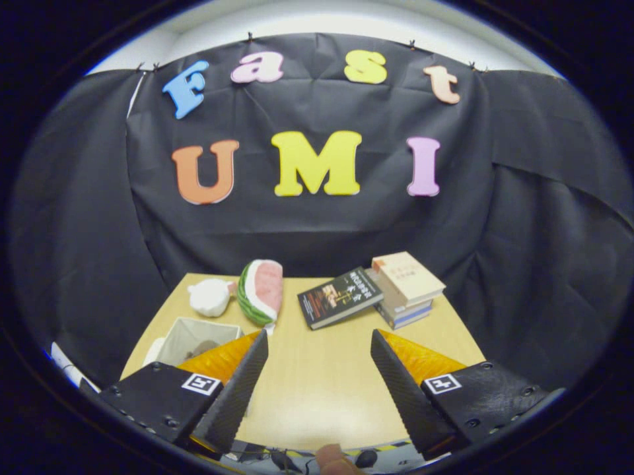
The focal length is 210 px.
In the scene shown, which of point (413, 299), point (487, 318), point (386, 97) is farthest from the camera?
point (487, 318)

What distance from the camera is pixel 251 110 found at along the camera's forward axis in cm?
69.9

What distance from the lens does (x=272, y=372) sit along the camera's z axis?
1.498ft

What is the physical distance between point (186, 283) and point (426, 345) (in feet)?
3.37

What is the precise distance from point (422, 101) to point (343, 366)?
1.20 metres

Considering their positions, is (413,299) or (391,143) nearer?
(413,299)

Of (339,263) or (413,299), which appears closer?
(413,299)

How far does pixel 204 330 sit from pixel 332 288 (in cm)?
44.7

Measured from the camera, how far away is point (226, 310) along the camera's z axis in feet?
2.30

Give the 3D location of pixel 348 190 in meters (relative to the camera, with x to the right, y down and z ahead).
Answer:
(0.128, -0.221, 0.856)

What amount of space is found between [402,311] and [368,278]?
0.18 meters

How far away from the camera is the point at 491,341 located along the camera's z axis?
684mm

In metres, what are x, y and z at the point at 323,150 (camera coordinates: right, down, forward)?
(0.022, -0.399, 0.788)

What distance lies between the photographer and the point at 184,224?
2.897 ft

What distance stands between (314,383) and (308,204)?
2.437 ft

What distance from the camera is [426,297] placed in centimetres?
57.5

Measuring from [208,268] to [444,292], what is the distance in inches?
52.49

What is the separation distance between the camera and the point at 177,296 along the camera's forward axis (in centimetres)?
74.9

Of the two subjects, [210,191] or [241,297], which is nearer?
[241,297]

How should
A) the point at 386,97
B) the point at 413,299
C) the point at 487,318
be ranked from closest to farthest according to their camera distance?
the point at 413,299, the point at 386,97, the point at 487,318

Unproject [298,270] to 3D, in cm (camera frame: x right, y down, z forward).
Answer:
(-8.6, 17.9, 98.8)

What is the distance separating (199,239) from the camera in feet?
3.01

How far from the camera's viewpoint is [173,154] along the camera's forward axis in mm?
744
